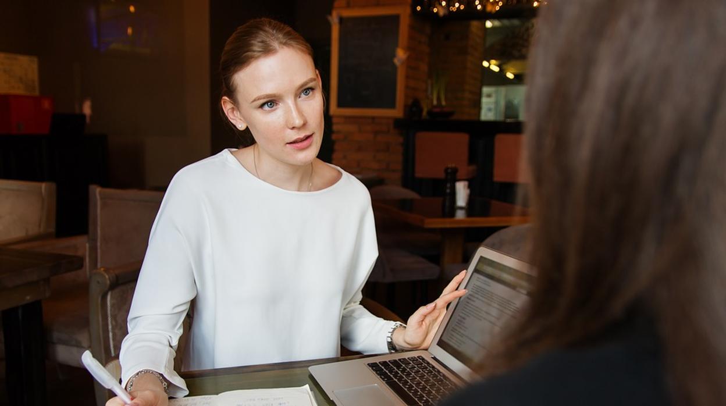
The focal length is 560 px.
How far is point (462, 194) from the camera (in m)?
3.021
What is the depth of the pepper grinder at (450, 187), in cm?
298.6
